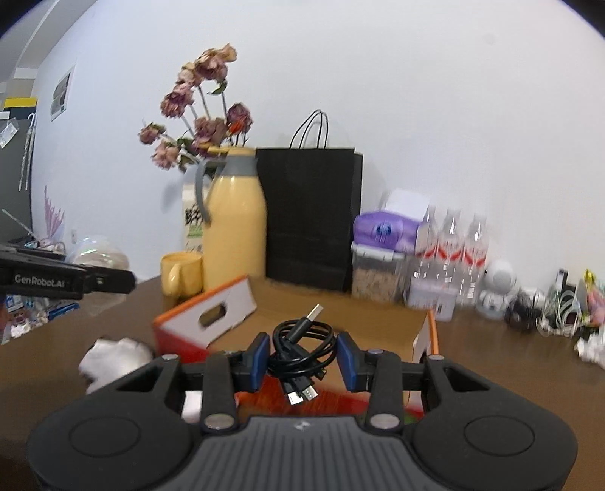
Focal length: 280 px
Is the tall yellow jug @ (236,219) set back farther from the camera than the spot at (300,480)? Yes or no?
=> yes
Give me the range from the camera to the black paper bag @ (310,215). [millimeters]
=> Roughly 612 mm.
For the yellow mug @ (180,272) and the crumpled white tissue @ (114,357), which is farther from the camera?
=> It's the yellow mug.
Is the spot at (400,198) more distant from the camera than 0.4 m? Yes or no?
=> yes
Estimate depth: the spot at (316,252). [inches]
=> It's about 24.6 in away.
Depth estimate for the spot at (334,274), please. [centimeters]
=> That's 61.5 cm.
